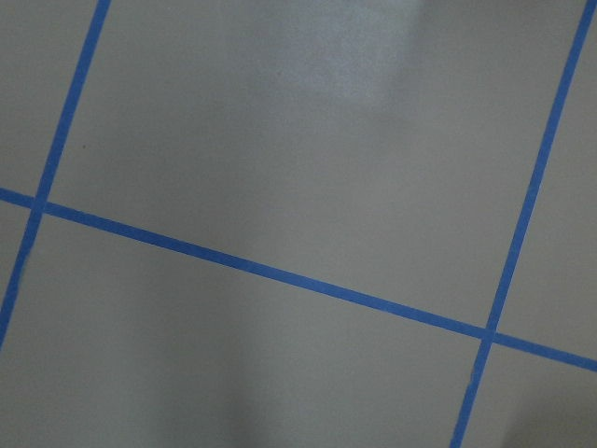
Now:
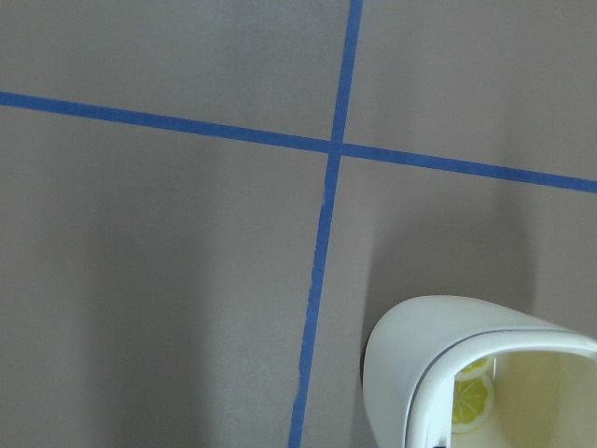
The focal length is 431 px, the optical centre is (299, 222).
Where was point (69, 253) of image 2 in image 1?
[244, 398]
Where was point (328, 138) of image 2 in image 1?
[484, 326]
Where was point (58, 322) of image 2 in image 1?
out of view
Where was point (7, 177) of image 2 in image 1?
[202, 325]
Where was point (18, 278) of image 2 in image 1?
[195, 414]
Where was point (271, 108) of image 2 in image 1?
[440, 294]
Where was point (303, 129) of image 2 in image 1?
[464, 316]
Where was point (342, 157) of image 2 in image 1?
[493, 344]
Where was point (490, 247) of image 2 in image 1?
out of view
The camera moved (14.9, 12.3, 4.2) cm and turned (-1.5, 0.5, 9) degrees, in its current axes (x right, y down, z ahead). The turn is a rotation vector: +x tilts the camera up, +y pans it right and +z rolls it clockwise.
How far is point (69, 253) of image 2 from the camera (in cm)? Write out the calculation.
Match in image 1: (244, 398)
Lens distortion: small
Without the rotation = (244, 398) rotated by (1.5, -0.5, -9) degrees = (268, 392)
Shift in x = 268 - 69 = 199 px
Pixels from centre = 268 - 299 = -31 px
Depth = (focal length * move right - pixels from centre * move ahead) / shift = (431 * 14.9 - (-31) * 4.2) / 199 = (6421.9 - (-130.2)) / 199 = 6552.1 / 199 = 32.9 cm
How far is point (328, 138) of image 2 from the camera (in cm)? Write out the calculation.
Match in image 1: (484, 326)
Lens distortion: small
Without the rotation = (484, 326) rotated by (1.5, -0.5, -9) degrees = (492, 284)
Shift in x = 492 - 328 = 164 px
Pixels from centre = 492 - 299 = 193 px
Depth = (focal length * move right - pixels from centre * move ahead) / shift = (431 * 14.9 - 193 * 4.2) / 164 = (6421.9 - 810.6) / 164 = 5611.3 / 164 = 34.2 cm
